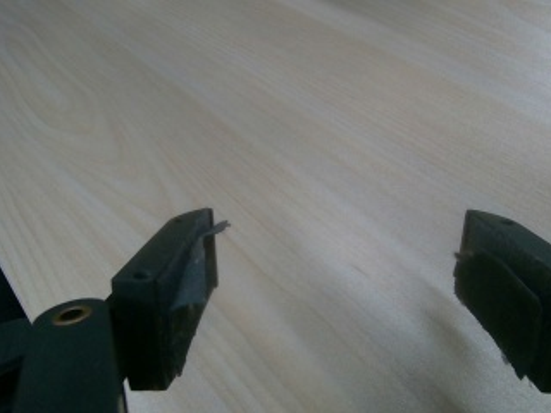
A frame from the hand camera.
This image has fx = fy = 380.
farther from camera: the spot at <47, 210> or the spot at <548, 95>? Reply in plain English.
Answer: Probably the spot at <47, 210>.
how far is it the spot at <47, 210> to the spot at <262, 338>
A rough figure will do. Reply in plain English.
Answer: roughly 12 cm
Judging by depth only, is the spot at <200, 207> nearer to the viewer than the spot at <262, 338>?
Answer: No
Give me the range from the camera to the spot at <257, 160>. A rough figure will do. Reply in plain English.
Answer: 17 cm, roughly.
how far the spot at <257, 160> from the spot at <548, 95>
A rough figure will do. Reply in plain English.
Answer: Straight line: 13 cm.
More than 20 cm between the camera and the spot at <367, 374>?
Answer: No
